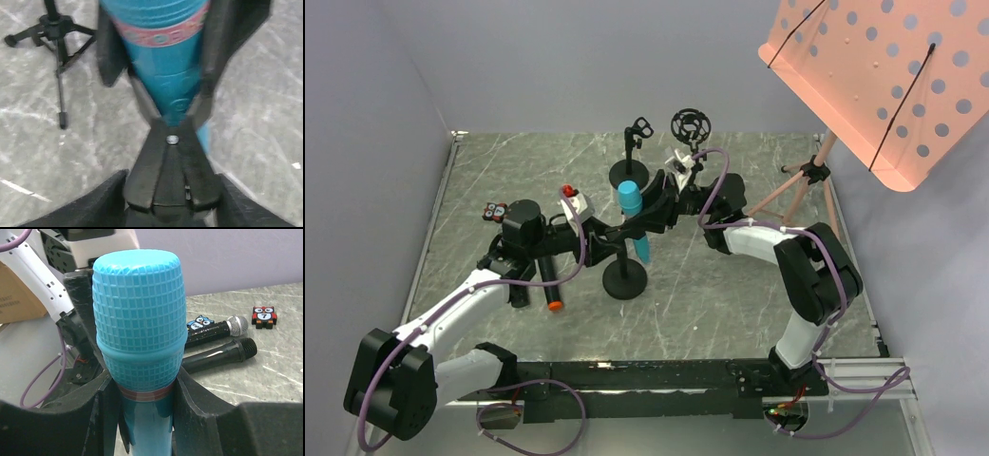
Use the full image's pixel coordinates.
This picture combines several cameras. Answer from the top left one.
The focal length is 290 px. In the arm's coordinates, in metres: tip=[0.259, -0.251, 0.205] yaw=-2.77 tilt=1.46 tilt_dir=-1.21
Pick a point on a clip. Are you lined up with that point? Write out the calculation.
Clip: at (171, 173)
Where the gripper would land, going straight down: (170, 178)
Error right in the image: about -0.002 m
Error up in the image: about -0.012 m
Image right, in the arm's axes = (cos(yaw), sin(yaw)) = (cos(-2.77), sin(-2.77)) = (-0.932, -0.363)
Image up, in the arm's axes = (-sin(yaw), cos(yaw)) = (0.363, -0.932)
Move = error right * image right + error up * image up = -0.002 * (-0.932, -0.363) + (-0.012) * (0.363, -0.932) = (-0.002, 0.012) m
Target = tip + move = (0.259, -0.251) + (-0.002, 0.012) = (0.257, -0.239) m
Distance to move = sqrt((-0.002)^2 + 0.012^2) = 0.012 m
Lined up (within 0.02 m)? 0.012 < 0.02, so yes
